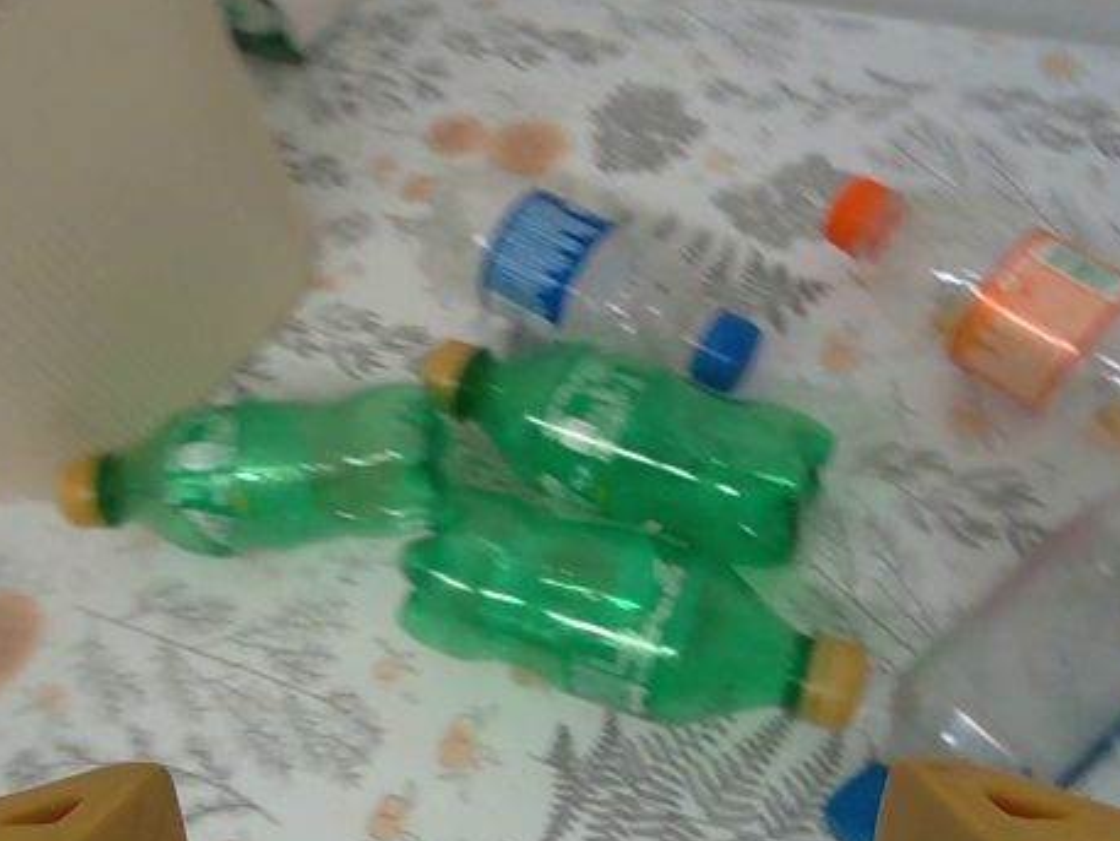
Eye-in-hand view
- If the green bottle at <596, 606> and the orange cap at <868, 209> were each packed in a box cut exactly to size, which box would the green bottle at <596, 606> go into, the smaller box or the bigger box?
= the bigger box
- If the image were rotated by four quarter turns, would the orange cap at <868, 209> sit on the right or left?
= right
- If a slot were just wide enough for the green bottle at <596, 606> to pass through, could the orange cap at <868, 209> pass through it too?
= yes
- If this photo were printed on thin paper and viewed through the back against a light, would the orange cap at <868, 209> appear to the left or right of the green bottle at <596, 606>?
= left
